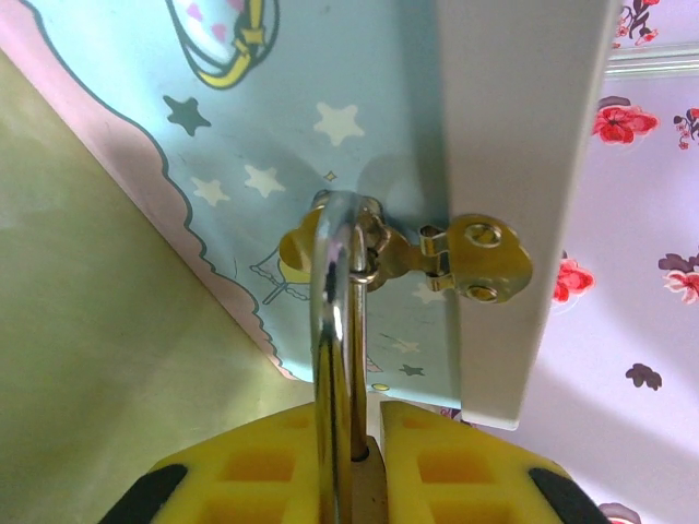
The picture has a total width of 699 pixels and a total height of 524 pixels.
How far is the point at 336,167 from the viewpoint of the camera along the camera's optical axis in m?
0.063

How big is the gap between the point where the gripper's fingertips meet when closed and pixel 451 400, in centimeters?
3.7

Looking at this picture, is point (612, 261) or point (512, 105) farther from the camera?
point (612, 261)

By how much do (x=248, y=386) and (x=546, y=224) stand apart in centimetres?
9.6

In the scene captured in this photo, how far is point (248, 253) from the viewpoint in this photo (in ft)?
0.283

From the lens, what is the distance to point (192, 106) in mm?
60

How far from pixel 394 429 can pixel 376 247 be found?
33 millimetres

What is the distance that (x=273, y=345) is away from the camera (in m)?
0.123

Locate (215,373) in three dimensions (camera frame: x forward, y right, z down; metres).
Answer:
(0.110, -0.034, 0.029)

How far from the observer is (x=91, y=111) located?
0.065 metres

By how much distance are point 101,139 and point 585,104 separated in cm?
7.1

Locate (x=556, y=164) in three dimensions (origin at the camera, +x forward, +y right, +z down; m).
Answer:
(0.052, 0.025, -0.012)

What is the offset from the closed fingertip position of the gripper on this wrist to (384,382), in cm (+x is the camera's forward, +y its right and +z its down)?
(2.5, 0.9, 0.4)

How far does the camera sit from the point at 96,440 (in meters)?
0.078

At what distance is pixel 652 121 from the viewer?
0.672 metres

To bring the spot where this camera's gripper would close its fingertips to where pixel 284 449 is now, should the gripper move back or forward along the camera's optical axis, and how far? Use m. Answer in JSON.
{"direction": "back", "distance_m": 0.026}

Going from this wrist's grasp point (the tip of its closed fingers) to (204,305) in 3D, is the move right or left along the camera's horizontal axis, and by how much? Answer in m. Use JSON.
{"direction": "left", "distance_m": 0.036}

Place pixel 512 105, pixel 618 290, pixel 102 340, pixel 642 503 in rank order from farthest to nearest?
pixel 618 290
pixel 642 503
pixel 102 340
pixel 512 105

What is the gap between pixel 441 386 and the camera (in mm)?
113

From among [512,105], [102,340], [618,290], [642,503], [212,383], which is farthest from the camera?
[618,290]

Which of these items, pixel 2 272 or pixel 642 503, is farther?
pixel 642 503

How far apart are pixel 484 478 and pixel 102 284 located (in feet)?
0.238

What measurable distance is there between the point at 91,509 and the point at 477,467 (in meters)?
0.070

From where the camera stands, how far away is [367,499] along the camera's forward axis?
73 mm

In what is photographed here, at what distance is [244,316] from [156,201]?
0.042 meters

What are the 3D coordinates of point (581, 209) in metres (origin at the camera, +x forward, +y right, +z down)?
(0.672, 0.366, -0.083)

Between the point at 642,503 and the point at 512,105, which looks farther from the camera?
the point at 642,503
